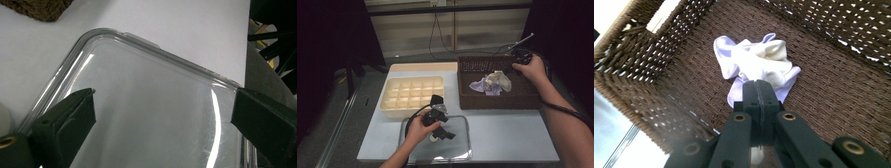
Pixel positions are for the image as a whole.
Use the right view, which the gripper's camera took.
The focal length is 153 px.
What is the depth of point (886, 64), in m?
0.23
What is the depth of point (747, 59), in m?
0.21
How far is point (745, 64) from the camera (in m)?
0.20
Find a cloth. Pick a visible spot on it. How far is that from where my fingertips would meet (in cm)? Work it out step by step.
Where the fingertips would meet: at (754, 92), depth ≈ 11.2 cm
Cloth: at (758, 59), depth ≈ 21.1 cm
Forward = object depth - fingertip depth = 21.1 - 11.2 = 9.9 cm
Right of the fingertips ≈ 1.4 cm
Down from the fingertips ≈ -3.9 cm
Distance = √(forward² + right² + down²) = √(9.9² + 1.4² + (-3.9)²) = 10.7 cm
